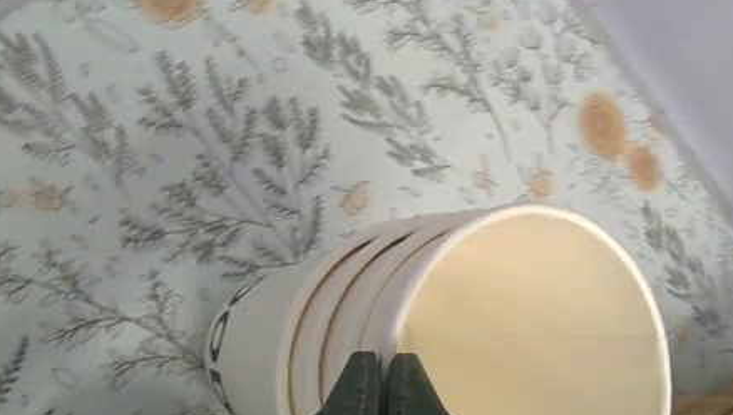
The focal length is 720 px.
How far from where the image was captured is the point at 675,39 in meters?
0.432

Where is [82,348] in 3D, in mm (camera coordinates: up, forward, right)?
(-53, 271, -106)

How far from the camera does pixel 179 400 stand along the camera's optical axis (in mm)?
284

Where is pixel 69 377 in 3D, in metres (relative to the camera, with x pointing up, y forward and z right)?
(-0.063, 0.266, -0.110)

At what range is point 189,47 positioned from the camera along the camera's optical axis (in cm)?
31.2

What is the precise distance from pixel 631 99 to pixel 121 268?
0.320 metres

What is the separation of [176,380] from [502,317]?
14.4 centimetres

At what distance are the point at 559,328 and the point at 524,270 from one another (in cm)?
2.0

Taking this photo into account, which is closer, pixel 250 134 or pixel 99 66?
pixel 99 66

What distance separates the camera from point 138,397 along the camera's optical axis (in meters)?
0.276

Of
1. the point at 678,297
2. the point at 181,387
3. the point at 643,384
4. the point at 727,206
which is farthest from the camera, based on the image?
the point at 727,206

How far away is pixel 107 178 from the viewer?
0.286m

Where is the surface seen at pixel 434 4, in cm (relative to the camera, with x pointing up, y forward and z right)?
(10.4, 38.1, 3.6)

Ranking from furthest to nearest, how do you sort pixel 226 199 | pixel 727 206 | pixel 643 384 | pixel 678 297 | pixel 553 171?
pixel 727 206, pixel 678 297, pixel 553 171, pixel 226 199, pixel 643 384

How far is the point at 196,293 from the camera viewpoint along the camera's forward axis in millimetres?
295

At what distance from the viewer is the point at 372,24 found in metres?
0.360

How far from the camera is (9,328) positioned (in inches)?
10.24

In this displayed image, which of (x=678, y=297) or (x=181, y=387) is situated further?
(x=678, y=297)

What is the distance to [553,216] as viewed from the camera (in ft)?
0.550

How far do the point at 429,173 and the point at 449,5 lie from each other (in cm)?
9.3

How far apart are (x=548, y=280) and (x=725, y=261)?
33.3 centimetres

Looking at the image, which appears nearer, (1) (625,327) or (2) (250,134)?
(1) (625,327)

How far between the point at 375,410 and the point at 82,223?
8.04 inches
